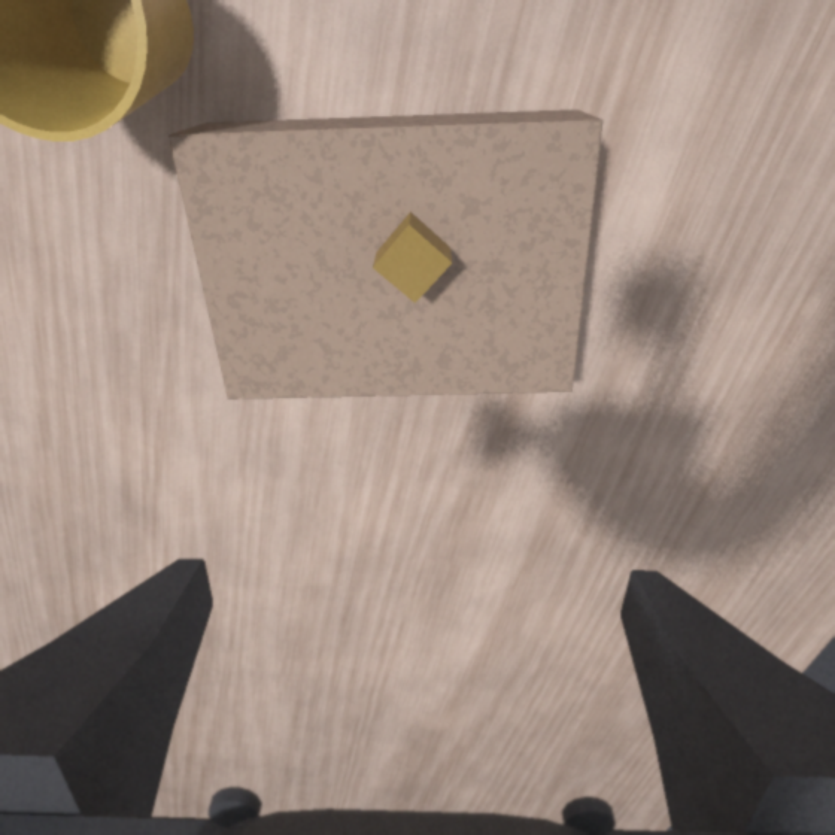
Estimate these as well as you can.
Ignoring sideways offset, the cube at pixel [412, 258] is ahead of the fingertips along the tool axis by 15.3 centimetres.
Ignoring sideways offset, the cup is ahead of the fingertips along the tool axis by 21.2 centimetres.
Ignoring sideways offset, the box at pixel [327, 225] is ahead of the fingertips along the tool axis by 17.5 centimetres.
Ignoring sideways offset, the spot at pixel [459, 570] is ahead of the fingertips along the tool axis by 23.0 centimetres.
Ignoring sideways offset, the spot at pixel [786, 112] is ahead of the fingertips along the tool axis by 22.2 centimetres.
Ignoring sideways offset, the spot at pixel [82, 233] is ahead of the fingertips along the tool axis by 22.3 centimetres.
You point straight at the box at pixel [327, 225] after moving 4.0 centimetres left and 2.6 centimetres up.
